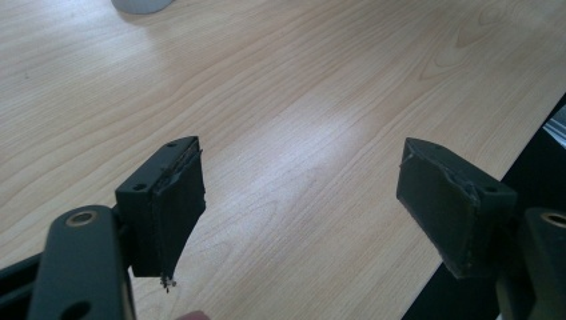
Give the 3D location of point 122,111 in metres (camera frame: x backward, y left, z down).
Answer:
(-0.220, 0.123, -0.037)

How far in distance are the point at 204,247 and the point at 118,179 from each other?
76mm

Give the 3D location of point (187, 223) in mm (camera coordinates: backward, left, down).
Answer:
(-92, 31, 20)

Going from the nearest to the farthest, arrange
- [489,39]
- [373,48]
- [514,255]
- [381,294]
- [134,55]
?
[514,255]
[381,294]
[134,55]
[373,48]
[489,39]

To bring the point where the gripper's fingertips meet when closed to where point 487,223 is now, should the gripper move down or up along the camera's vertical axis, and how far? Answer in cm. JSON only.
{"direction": "down", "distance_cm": 2.1}

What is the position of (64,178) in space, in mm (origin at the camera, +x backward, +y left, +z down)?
(-190, 145, 12)

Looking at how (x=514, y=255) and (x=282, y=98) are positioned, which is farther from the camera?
(x=282, y=98)

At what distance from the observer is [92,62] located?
24.1 cm

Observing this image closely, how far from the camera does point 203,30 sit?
27.3 centimetres

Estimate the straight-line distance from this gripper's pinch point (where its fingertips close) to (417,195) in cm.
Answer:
4.5

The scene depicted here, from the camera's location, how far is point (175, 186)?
0.267 ft

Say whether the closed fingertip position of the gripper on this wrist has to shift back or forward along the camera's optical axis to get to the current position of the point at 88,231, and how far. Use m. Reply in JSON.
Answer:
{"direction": "back", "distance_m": 0.042}

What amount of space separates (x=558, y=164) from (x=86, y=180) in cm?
35.5

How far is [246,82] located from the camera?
0.245 meters

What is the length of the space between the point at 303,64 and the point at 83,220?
0.743 ft

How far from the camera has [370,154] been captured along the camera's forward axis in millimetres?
221

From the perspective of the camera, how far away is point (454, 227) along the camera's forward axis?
80 mm

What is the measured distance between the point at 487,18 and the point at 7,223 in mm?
469

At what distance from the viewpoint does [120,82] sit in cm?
23.3

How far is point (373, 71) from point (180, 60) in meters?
0.172

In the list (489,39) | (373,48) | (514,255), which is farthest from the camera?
(489,39)

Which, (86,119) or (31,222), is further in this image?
(86,119)

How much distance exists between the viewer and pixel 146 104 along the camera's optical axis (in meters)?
0.225

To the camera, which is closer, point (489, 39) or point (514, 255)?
point (514, 255)

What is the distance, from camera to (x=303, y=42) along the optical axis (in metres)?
0.276

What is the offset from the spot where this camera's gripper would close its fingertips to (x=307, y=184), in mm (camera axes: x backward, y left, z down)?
(-96, -12, 22)

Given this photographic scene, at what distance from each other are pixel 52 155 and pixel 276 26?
0.713 ft
